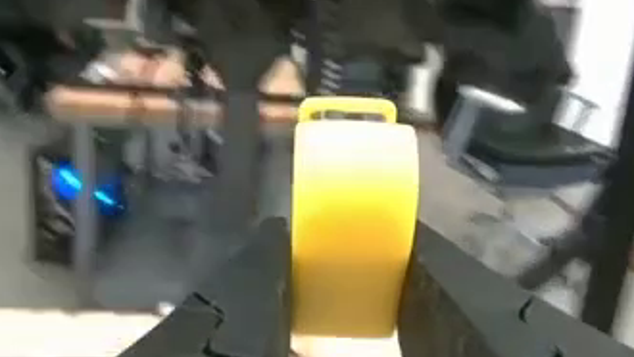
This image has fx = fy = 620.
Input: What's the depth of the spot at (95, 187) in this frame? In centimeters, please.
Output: 197.1
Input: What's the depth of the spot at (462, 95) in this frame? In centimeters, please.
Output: 264.1
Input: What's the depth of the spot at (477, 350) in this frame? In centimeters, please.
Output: 7.4
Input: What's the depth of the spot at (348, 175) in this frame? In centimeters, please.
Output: 8.5
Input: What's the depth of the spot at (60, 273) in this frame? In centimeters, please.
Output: 250.2
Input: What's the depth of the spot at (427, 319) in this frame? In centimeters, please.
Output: 9.1
